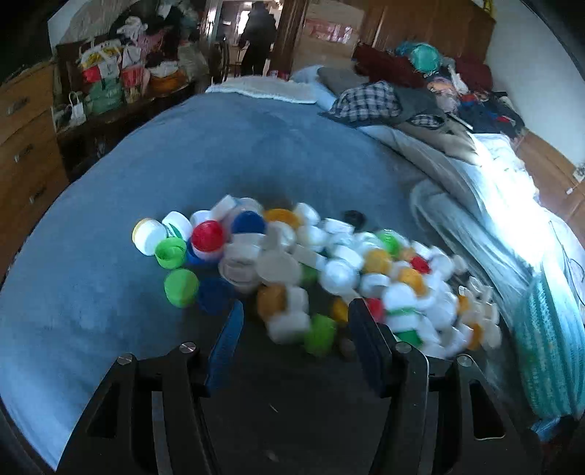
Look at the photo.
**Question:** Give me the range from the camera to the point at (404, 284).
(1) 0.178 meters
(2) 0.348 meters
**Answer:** 1

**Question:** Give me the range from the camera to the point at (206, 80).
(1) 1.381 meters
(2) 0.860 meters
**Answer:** 1

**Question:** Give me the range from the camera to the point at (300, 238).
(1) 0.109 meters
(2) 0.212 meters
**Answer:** 2

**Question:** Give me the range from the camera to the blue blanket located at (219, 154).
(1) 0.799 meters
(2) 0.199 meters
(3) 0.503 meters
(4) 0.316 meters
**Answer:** 4

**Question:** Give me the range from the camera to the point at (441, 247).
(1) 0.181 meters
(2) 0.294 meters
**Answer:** 2

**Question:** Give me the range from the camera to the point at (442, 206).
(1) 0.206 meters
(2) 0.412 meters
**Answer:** 2

